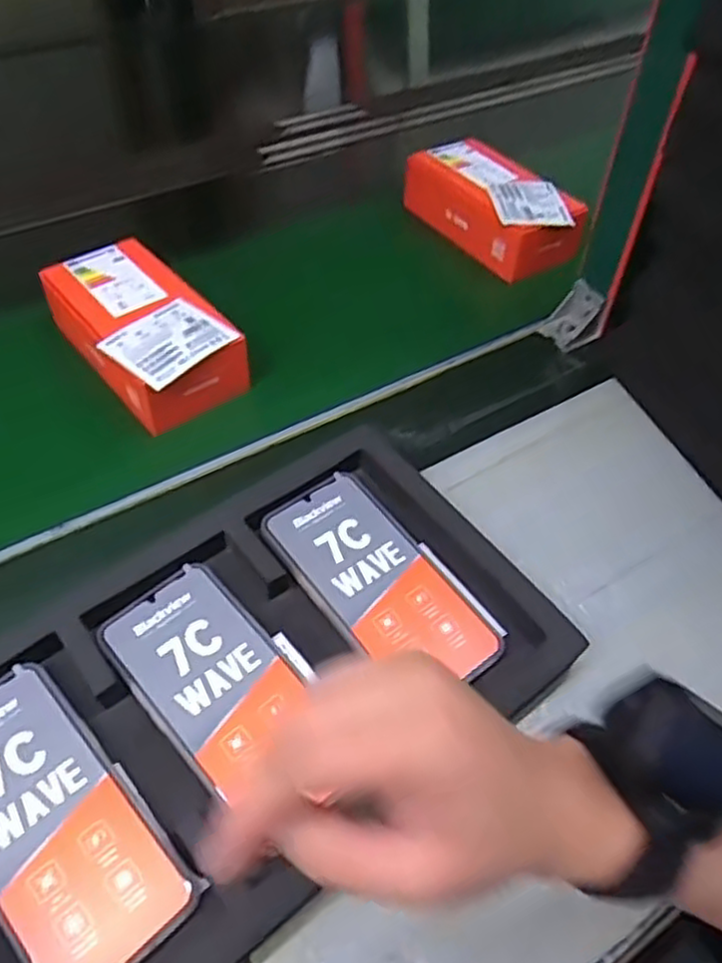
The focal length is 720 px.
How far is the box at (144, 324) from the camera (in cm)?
60.8
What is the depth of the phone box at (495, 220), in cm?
78.7
